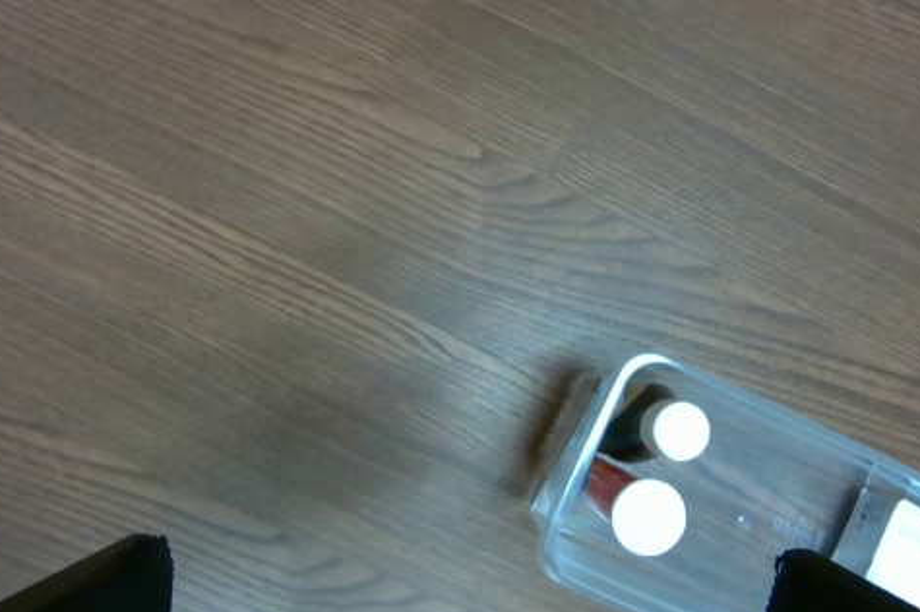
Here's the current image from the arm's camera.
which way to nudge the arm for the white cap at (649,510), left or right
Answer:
right
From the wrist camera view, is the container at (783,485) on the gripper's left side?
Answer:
no
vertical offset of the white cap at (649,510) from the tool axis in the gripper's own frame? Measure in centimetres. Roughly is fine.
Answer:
12 down
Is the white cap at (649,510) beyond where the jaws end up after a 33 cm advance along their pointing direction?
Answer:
no
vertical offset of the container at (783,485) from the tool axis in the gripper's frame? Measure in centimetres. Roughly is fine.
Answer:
21 down
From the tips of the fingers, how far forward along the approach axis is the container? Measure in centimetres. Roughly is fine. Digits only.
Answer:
28
